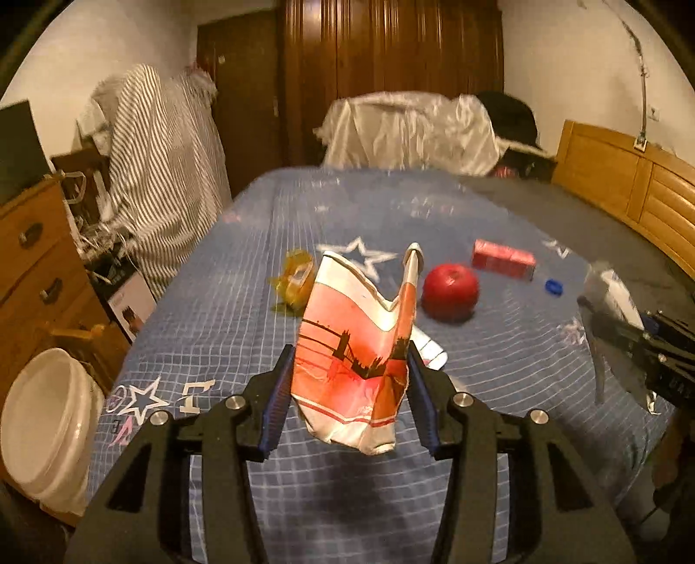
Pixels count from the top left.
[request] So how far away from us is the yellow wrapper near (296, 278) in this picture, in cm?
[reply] 33.0
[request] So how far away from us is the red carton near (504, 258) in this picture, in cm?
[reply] 42.3
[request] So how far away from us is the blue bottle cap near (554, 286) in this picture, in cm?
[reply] 37.7
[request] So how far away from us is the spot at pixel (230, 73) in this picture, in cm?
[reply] 165.7
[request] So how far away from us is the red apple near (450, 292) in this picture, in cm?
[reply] 31.5
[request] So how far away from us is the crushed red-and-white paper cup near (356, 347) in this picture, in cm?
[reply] 10.9
